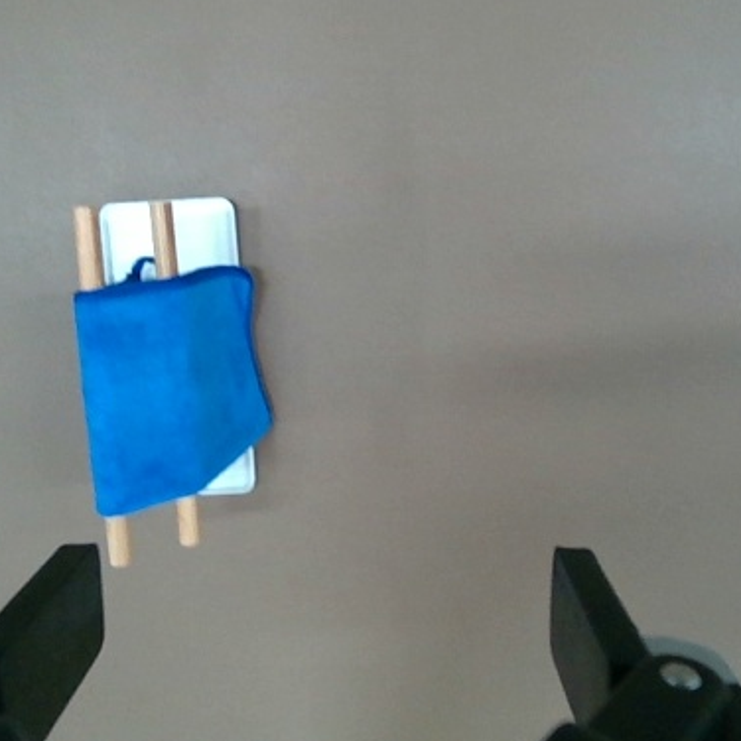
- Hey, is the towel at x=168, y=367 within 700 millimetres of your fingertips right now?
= Yes.
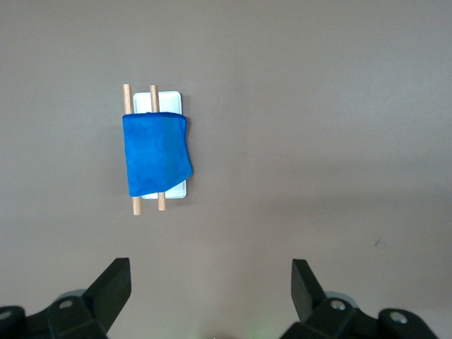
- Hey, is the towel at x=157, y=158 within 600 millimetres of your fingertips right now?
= Yes.
